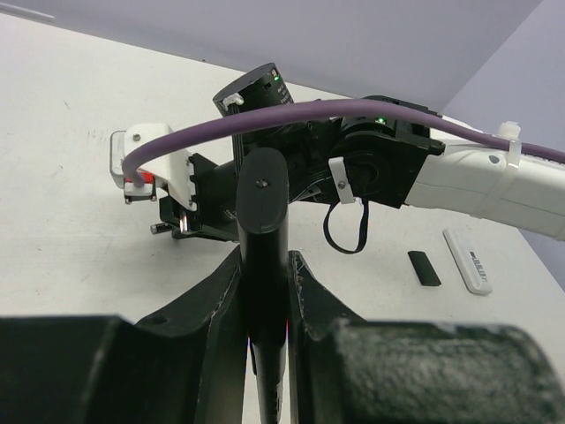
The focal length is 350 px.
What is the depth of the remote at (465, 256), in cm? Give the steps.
Real size ≈ 13.0 cm
Opposite edges: (453, 228), (483, 295)
Apparent size = √((483 − 453)² + (295 − 228)²) = 73 px
Depth = focal length × real size / apparent size = 350 × 13.0 / 73 = 62.3 cm
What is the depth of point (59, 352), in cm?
3.2
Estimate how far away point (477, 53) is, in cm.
87.8
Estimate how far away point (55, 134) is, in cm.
43.9
